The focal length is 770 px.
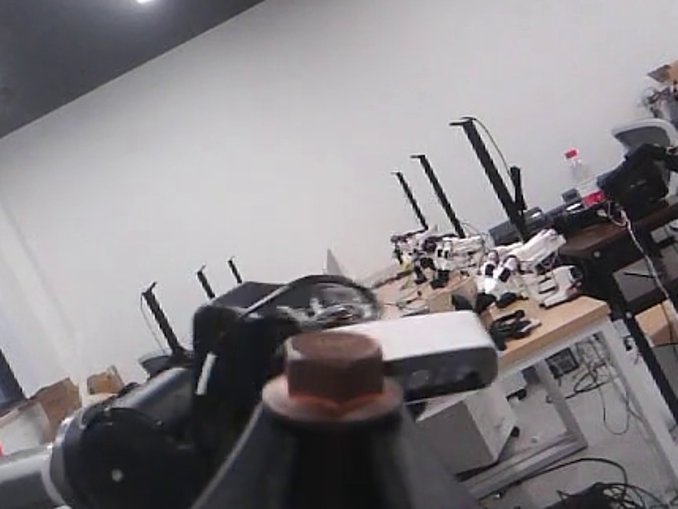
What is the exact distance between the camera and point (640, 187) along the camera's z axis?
2032 millimetres

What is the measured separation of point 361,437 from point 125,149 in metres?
5.362

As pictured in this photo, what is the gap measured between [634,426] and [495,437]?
0.546 meters

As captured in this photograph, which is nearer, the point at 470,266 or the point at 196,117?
the point at 470,266

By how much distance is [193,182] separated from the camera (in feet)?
16.936

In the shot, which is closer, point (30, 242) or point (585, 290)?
point (585, 290)

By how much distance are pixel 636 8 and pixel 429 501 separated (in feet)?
16.876

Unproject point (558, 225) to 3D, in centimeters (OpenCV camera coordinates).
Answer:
(61.7, -8.2, 217.8)

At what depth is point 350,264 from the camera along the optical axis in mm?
5044

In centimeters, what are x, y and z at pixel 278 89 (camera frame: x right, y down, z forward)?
(-39.5, -108.6, 505.0)

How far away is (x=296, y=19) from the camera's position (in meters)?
5.007

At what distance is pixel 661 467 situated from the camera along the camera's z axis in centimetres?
256.4

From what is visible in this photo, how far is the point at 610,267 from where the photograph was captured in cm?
203.8

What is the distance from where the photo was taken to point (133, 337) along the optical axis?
5273mm

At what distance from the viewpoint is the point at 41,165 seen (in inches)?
208.58

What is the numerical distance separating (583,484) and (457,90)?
2.848 m

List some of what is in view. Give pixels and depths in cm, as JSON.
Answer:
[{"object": "rusty bolt", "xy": [334, 367], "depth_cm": 10.6}]

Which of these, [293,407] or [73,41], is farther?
[73,41]
